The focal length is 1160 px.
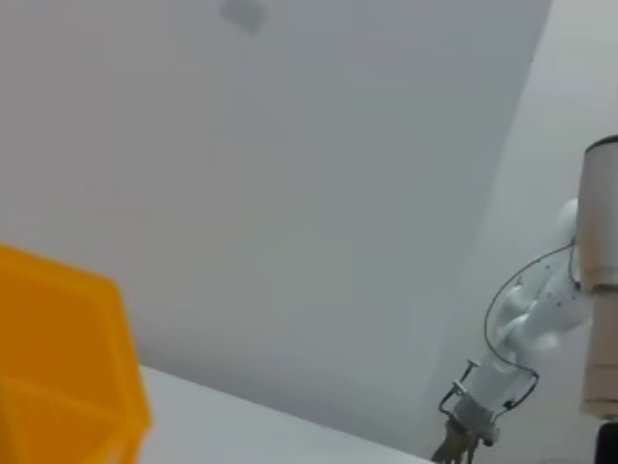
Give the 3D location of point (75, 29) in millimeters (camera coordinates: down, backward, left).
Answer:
(-145, -826, 167)

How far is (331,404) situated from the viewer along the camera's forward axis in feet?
2.758

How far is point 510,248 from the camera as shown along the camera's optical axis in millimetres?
2341

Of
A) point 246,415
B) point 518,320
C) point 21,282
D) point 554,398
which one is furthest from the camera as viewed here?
point 554,398

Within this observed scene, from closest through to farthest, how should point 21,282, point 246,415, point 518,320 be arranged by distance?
1. point 21,282
2. point 246,415
3. point 518,320

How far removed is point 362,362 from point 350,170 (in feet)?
0.454

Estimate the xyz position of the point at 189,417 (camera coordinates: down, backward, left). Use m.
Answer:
(0.120, -0.738, 0.077)

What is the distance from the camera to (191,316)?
84.2 centimetres

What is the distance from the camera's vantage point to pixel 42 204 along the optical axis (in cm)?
84.2

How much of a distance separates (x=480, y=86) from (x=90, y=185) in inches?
11.18

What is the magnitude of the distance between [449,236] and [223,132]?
6.91 inches

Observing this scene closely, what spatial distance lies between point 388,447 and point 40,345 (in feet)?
1.083

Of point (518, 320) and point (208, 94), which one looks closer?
point (208, 94)

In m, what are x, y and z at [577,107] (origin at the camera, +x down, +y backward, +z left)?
(-0.237, -2.287, -0.509)

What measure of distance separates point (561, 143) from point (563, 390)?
47.6cm

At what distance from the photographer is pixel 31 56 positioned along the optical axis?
83.1 centimetres

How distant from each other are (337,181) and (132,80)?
16.4cm

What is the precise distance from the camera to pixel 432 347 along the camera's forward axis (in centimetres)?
83.2

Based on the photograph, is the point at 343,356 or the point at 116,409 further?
the point at 343,356

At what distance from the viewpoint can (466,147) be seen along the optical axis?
81.4cm

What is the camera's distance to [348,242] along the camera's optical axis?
32.54 inches

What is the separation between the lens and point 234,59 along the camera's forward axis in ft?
2.687

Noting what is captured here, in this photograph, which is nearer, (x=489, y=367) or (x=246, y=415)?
(x=246, y=415)
